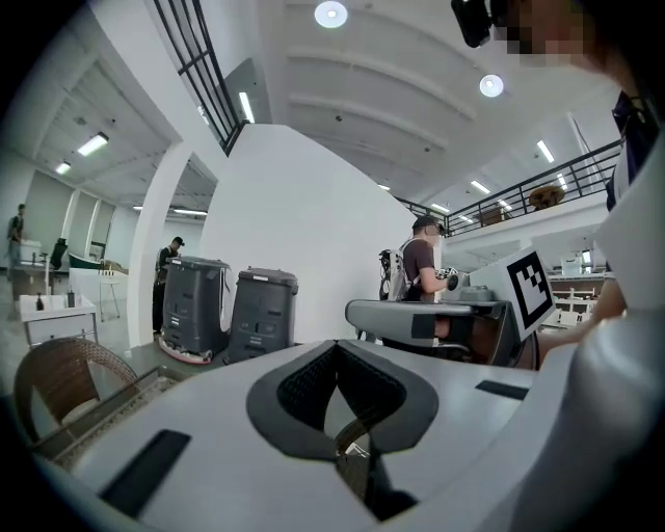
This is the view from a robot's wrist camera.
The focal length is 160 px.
When point [192, 239] and point [253, 178] are compared by camera distance, the farther is point [192, 239].
The distance separating point [353, 179] and point [312, 256] is roughly 1.4 m.
The camera's distance to point [434, 140] comes out to 3.8 m.
From where the picture was taken, point [209, 141] is about 1.4 m away.
Out of point [189, 262] and point [353, 179], closest to the camera is point [189, 262].
The z-distance from the camera to point [312, 256] is 2.1 m.
